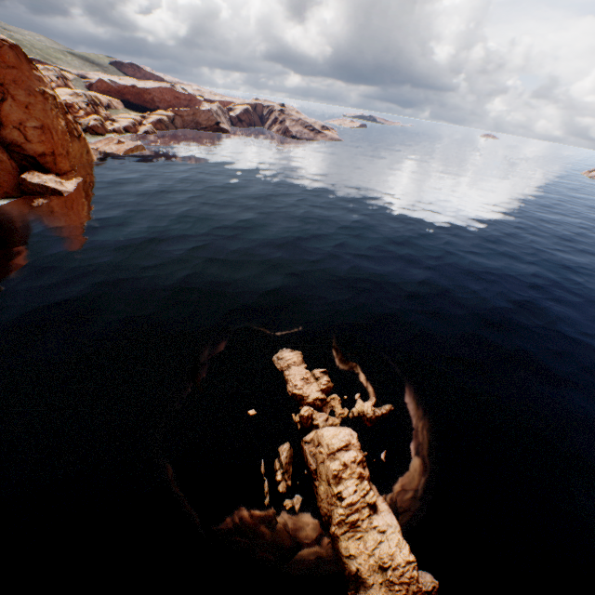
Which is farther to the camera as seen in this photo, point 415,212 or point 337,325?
point 415,212

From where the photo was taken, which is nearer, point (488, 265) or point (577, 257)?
point (488, 265)

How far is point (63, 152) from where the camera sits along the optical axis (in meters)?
53.1

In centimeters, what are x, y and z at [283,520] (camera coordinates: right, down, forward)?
(-76, 1172, 1566)

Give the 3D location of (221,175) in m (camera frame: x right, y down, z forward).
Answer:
(-17.14, -27.66, 67.31)

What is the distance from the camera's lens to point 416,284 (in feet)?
123

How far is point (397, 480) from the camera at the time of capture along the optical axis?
18031 mm

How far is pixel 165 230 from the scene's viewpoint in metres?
41.4

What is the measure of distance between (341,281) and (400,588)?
89.6 ft

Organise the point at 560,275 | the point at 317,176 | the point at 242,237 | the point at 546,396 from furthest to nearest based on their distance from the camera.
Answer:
1. the point at 317,176
2. the point at 560,275
3. the point at 242,237
4. the point at 546,396

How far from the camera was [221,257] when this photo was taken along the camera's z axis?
3712cm

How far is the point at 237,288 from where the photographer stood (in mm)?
32156

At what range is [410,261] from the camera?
4291cm

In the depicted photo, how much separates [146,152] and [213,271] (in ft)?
197

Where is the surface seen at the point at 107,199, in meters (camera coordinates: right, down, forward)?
(-30.60, -15.78, 47.88)

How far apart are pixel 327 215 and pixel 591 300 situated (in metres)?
40.0

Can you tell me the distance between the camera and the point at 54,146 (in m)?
51.4

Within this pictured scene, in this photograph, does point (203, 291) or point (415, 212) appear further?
point (415, 212)

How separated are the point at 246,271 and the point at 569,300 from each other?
138 ft

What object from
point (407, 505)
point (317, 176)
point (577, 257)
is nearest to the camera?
point (407, 505)

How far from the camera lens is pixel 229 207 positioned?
169 ft

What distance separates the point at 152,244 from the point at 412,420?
35.0 metres

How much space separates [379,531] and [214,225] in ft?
134
